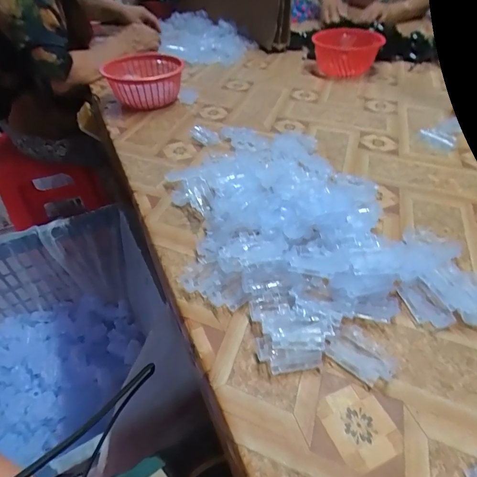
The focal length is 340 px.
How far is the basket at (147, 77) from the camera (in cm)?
80.9
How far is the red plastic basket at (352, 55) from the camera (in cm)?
91.9
